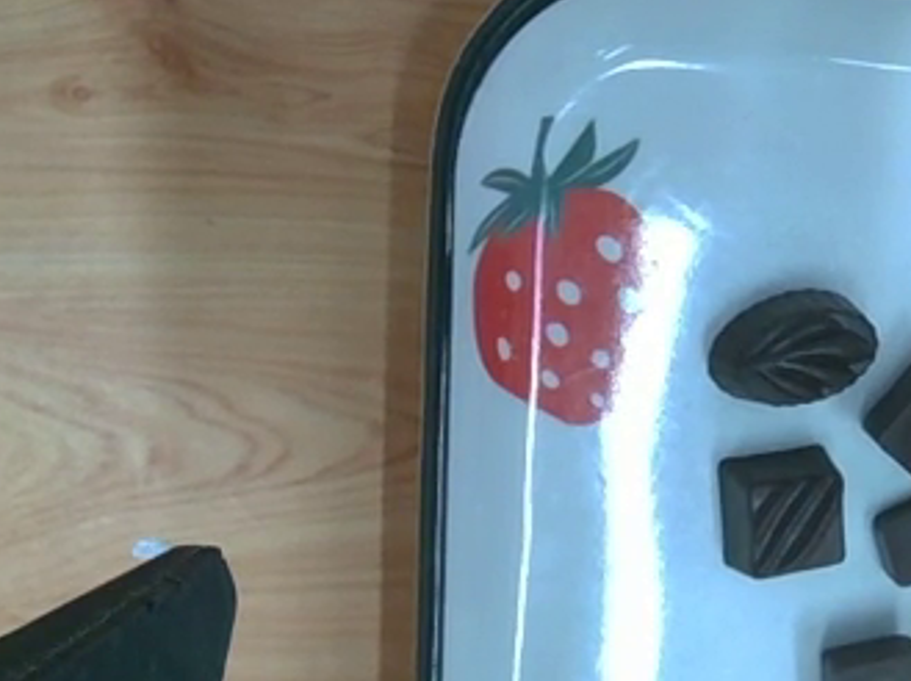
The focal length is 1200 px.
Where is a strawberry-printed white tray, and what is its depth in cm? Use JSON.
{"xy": [754, 120], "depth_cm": 25.5}
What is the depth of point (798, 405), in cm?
27.8
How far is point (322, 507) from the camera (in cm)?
26.2
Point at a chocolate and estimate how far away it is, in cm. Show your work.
Position in the image: (793, 350)
Endpoints: (709, 369), (870, 329)
Size in pixels = √((870 - 709)² + (369 - 329)²) = 166 px
Real size ≈ 3.6 cm
Distance from the camera = focal length × real size / size in pixels = 1200 × 3.6 / 166 = 26.0 cm
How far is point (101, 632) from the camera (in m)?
0.111
